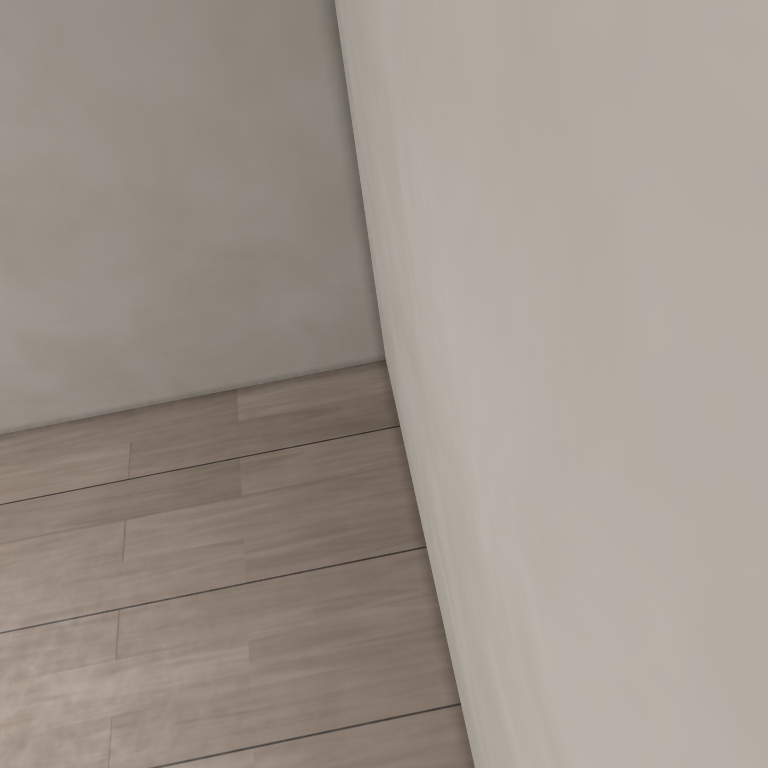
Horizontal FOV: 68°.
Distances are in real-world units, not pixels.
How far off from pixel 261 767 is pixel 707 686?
176.0cm

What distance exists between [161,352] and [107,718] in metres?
1.125

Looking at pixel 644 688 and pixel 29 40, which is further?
pixel 29 40

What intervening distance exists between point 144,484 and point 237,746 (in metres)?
0.911

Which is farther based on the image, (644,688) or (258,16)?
(258,16)

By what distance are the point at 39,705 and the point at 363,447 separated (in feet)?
4.087

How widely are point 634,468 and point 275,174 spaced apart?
144.7cm

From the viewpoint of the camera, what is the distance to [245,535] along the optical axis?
75.52 inches

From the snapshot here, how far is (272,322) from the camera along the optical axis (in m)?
1.943

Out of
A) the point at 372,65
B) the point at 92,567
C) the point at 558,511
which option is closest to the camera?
the point at 558,511

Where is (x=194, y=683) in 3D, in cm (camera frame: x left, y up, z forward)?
(56.1, -88.6, 169.3)

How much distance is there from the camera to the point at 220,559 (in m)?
1.882

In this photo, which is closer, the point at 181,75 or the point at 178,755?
the point at 181,75

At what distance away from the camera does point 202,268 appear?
66.41 inches

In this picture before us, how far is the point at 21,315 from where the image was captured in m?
1.716

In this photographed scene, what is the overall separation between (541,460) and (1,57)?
1375 mm

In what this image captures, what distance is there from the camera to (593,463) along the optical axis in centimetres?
21.6

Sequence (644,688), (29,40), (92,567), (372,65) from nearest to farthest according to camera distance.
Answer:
(644,688), (372,65), (29,40), (92,567)

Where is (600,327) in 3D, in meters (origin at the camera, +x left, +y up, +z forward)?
(-0.070, 0.018, 0.186)

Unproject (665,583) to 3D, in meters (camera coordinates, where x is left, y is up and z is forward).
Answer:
(-0.086, -0.061, 0.175)

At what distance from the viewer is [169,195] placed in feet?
4.797

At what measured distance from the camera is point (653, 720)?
206 millimetres

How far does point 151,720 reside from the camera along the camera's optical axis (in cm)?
165.1
